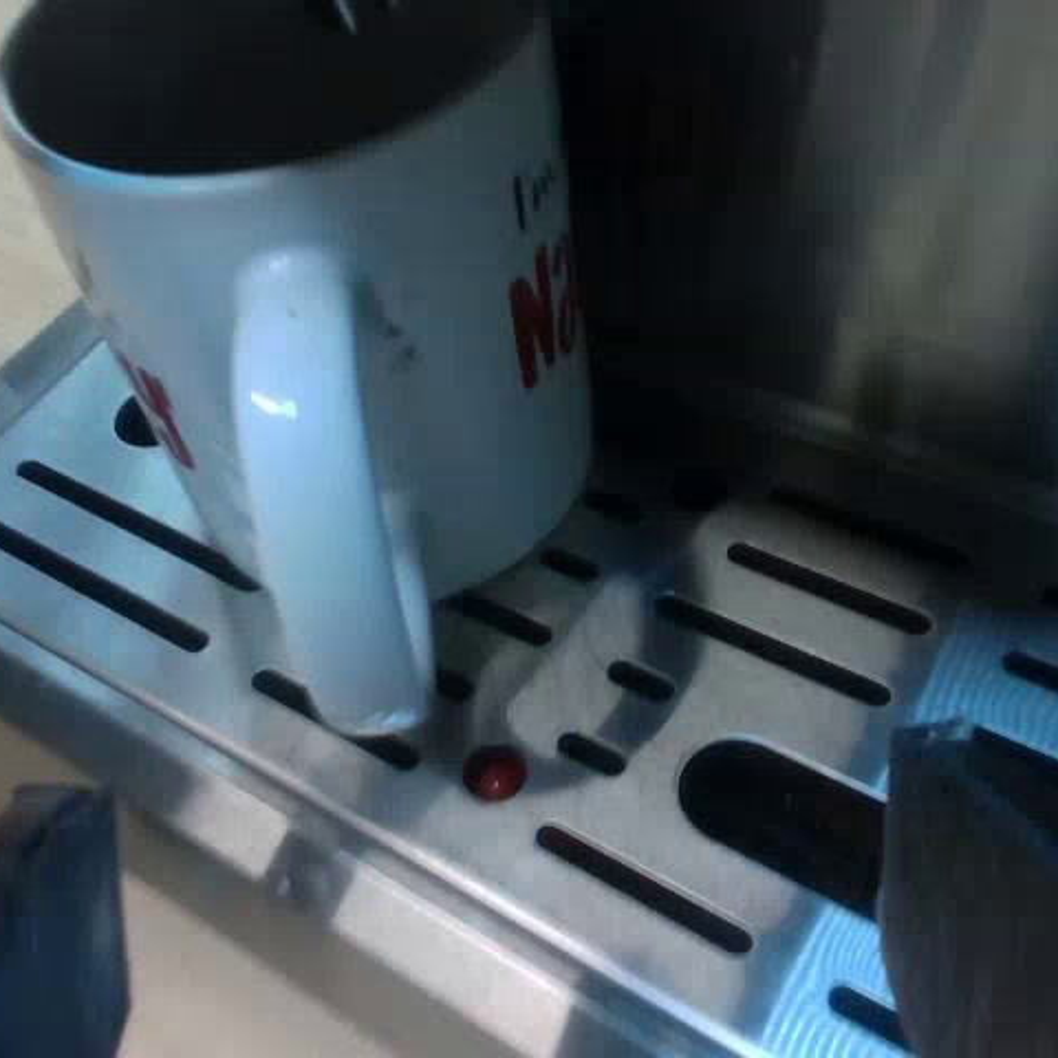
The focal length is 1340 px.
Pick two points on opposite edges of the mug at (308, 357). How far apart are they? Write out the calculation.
True size ≈ 7.6 cm
Edge pixels: (124, 378), (582, 328)
Size in the image = √((582 − 124)² + (378 − 328)²) = 461 px
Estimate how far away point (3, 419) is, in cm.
29.1
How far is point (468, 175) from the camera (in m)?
0.185
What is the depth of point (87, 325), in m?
0.310
